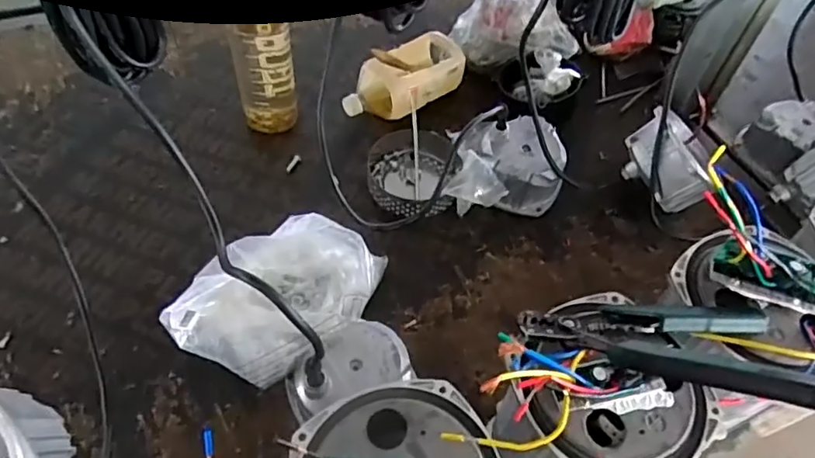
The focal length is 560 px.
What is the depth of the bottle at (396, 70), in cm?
88.9
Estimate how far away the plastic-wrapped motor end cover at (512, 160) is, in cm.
79.1
